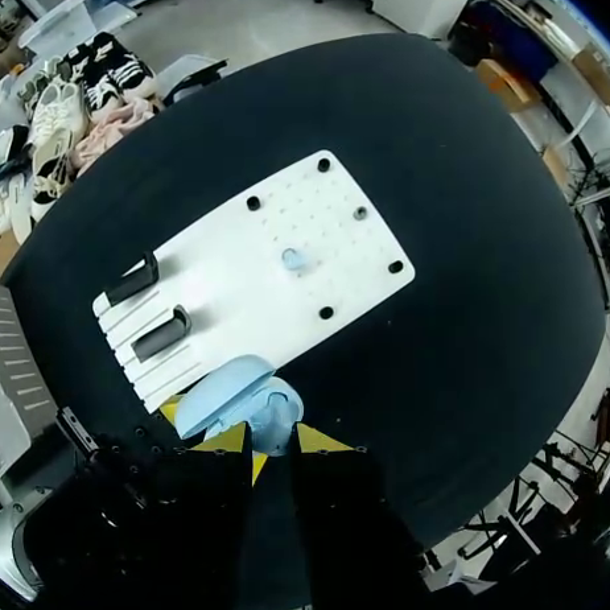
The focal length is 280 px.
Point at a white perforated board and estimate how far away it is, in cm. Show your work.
Position in the image: (247, 304)
Endpoints: (203, 217), (292, 356)
Size in the image = sqrt((292 - 203)^2 + (356 - 217)^2) = 165 px
True size: about 15.6 cm
Distance from the camera = focal length * true size / size in the image = 280 * 15.6 / 165 = 26.5 cm
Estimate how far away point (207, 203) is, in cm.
25.7
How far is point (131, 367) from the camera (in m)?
0.255
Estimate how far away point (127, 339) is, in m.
0.255
